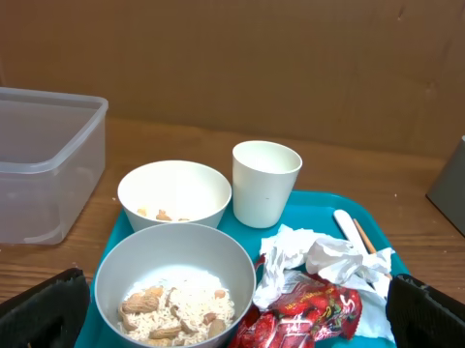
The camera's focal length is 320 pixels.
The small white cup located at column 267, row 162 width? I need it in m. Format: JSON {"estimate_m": 0.066}
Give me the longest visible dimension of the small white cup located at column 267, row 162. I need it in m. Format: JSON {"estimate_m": 0.102}
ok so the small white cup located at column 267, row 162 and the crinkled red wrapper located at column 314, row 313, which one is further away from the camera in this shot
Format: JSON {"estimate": "small white cup"}
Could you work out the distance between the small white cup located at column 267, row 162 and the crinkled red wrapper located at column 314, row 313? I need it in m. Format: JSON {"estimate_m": 0.200}
